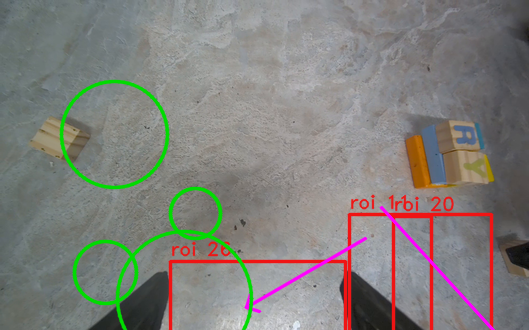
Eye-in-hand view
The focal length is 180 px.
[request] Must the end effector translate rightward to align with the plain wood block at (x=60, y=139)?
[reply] No.
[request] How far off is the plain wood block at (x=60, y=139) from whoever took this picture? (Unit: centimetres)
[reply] Seen from the camera, the plain wood block at (x=60, y=139) lies at a depth of 17 cm.
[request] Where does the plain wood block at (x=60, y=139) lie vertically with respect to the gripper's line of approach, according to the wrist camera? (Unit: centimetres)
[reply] In the wrist view, the vertical jog that puts the tool tip in line with the plain wood block at (x=60, y=139) is 4 cm up.
